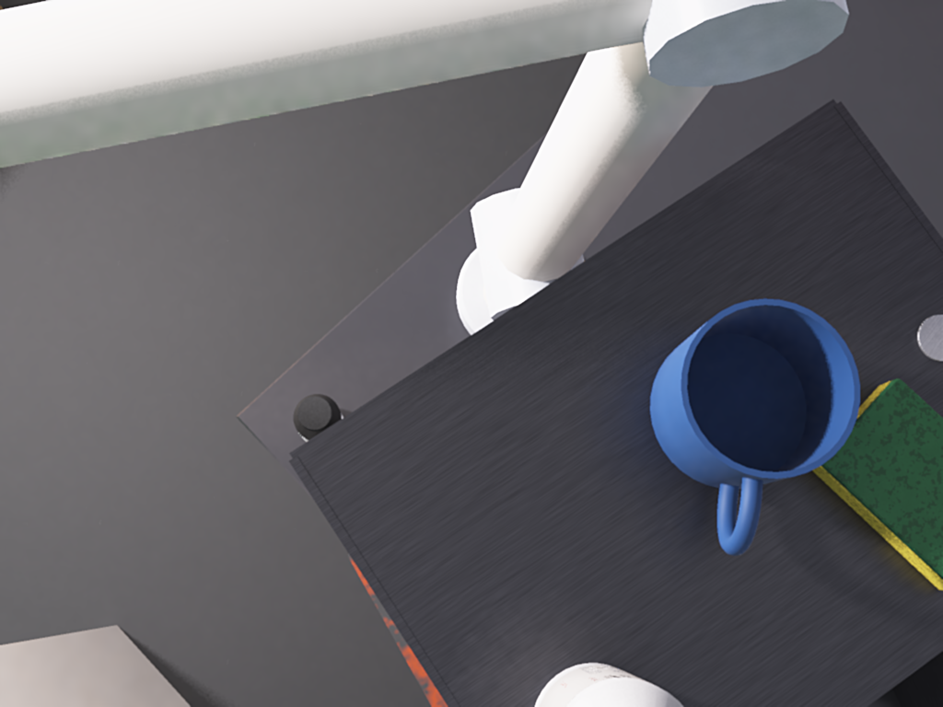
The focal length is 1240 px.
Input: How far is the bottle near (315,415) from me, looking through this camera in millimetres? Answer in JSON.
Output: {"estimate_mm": 1112}
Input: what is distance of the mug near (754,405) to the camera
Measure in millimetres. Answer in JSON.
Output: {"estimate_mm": 672}
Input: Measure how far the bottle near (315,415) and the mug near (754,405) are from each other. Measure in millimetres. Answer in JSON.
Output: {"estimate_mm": 529}
